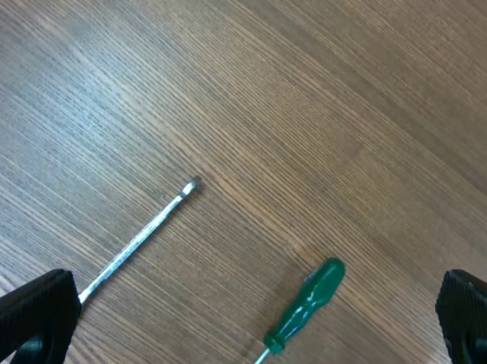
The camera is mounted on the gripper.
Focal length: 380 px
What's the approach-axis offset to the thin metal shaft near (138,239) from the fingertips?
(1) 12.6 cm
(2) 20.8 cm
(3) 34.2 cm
(1) 12.6 cm
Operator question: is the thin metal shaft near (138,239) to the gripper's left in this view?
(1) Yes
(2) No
(1) Yes
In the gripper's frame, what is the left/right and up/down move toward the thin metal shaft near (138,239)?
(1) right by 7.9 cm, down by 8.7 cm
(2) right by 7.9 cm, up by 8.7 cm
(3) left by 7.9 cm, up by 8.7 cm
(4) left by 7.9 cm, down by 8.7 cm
(4) left by 7.9 cm, down by 8.7 cm
